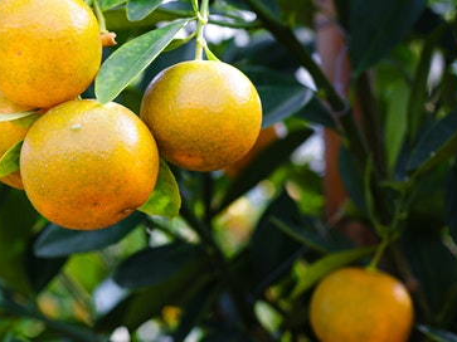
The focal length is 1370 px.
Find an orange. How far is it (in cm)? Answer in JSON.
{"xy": [88, 164], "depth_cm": 41.6}
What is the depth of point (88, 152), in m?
0.417
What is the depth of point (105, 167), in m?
0.415
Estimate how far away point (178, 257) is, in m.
0.673
